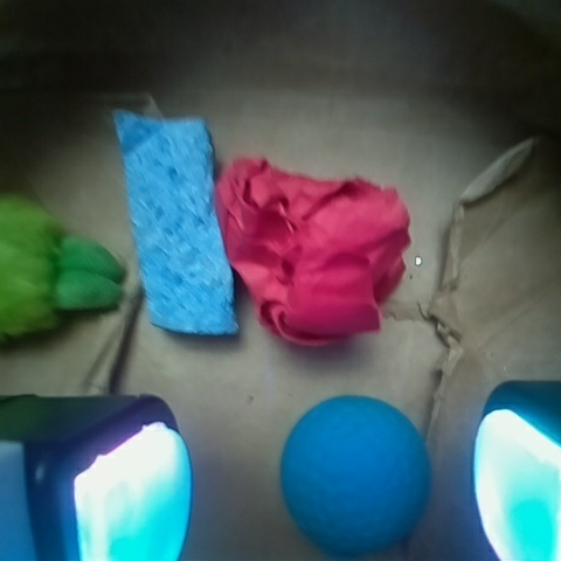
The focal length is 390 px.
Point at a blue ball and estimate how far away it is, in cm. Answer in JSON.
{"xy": [357, 466], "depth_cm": 8.9}
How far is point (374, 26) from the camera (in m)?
0.13
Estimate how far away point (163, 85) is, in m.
0.14
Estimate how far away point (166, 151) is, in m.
0.11
